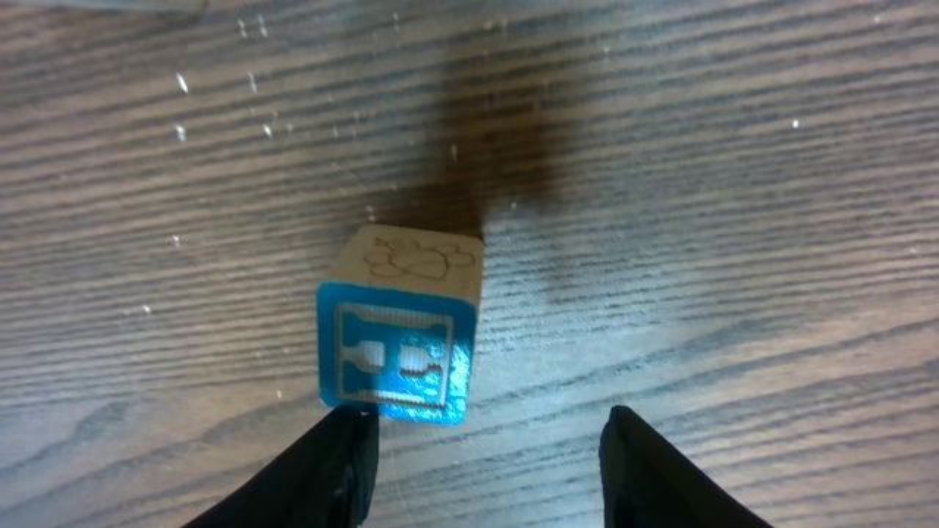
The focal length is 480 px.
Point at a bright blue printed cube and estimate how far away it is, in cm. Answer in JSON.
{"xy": [399, 292], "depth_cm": 8.4}
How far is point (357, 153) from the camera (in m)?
0.106
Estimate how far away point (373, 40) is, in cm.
9.6
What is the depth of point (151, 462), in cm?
15.2
